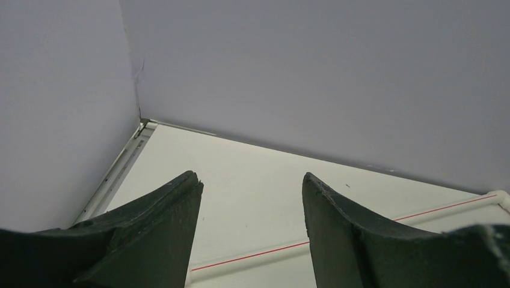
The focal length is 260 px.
1. how much left or right till im lined up with the white pipe seen at <206, 270>
[mm]
left 86
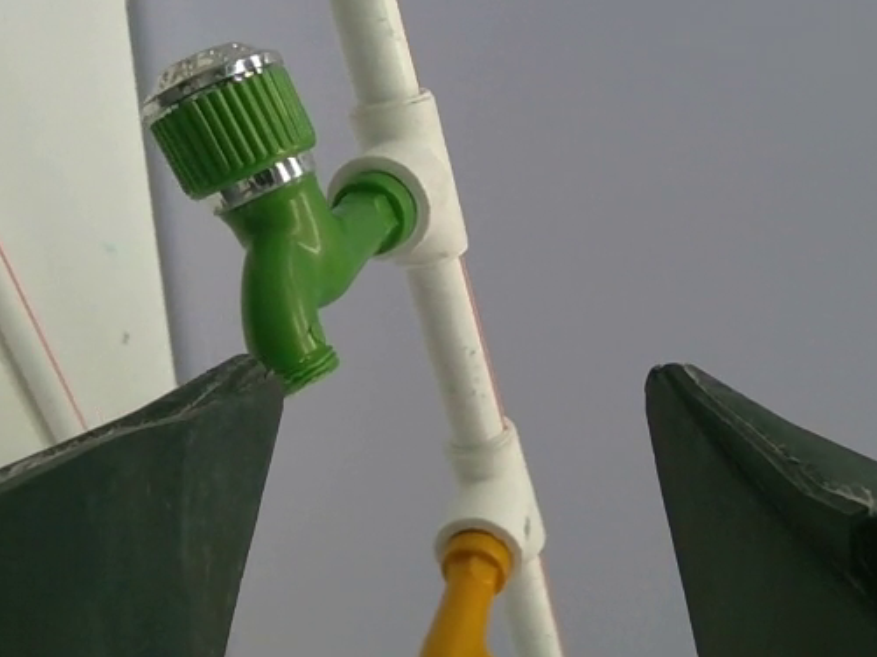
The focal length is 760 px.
2. how much left or right till im lined up with the green faucet
[mm]
left 56
